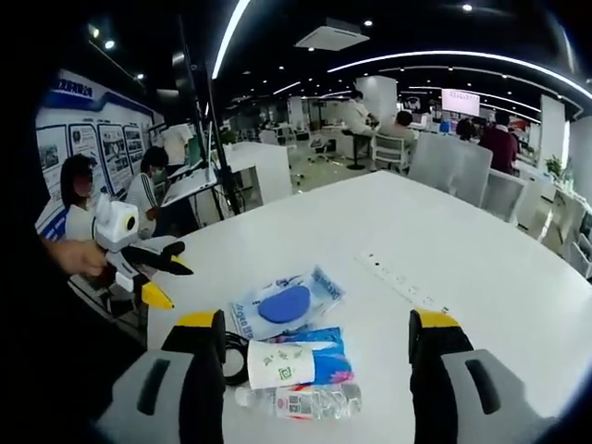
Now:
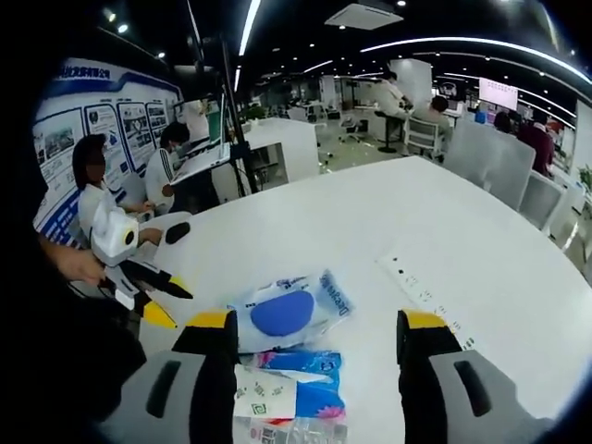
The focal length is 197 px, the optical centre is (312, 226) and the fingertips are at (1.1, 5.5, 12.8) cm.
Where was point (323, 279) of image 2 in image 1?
[314, 275]
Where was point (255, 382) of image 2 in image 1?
[278, 350]
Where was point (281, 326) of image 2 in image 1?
[285, 314]
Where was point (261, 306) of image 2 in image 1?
[265, 302]
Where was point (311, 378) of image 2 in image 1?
[322, 346]
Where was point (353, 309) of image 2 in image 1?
[344, 294]
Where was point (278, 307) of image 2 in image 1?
[281, 300]
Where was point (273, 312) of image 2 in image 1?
[277, 305]
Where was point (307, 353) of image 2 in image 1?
[312, 331]
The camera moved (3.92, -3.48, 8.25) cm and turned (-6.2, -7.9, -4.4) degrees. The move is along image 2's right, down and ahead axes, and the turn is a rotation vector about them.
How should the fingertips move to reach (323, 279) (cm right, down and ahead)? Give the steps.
Same point in image 1: (314, 275)
Lens distortion: small
Without the rotation = (314, 275) rotated by (6.2, 7.9, 4.4) degrees = (338, 254)
Disparity in y = 254 - 279 = -25 px
Pixels from centre = 254 - 226 = 28 px
Depth = (focal length * move down - pixels from centre * move ahead) / disparity = (197 * (-3.48) - 28 * 8.25) / (-25) = (-685.56 - 231) / (-25) = -916.56 / (-25) = 36.7 cm
Right of the camera: about 2.2 cm
Down from the camera: about 10.1 cm
From the fingertips = (right, down, depth) - fingertips = (2.2, 10.1, 36.7) - (1.1, 5.5, 12.8) = (1.1, 4.6, 23.9) cm
Between the fingers? no
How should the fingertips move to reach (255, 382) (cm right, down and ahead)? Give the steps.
Same point in image 1: (278, 350)
Lens distortion: too large to triangulate
Depth by eye: about 15.5 cm
Right of the camera: about -6.1 cm
Down from the camera: about 16.7 cm
From the fingertips = (right, down, depth) - fingertips = (-6.1, 16.7, 15.5) - (1.1, 5.5, 12.8) = (-7.2, 11.2, 2.7) cm
Between the fingers? no
